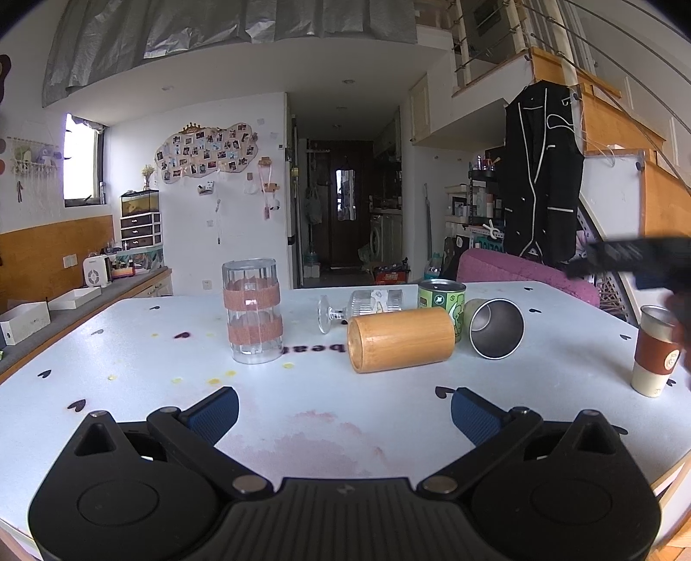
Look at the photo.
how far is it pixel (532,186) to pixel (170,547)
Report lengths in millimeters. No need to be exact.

1259

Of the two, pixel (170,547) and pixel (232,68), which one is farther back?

pixel (232,68)

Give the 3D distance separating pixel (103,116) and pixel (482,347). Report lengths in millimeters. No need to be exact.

3148

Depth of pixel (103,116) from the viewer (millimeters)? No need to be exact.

1764

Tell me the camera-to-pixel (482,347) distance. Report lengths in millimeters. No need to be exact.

415

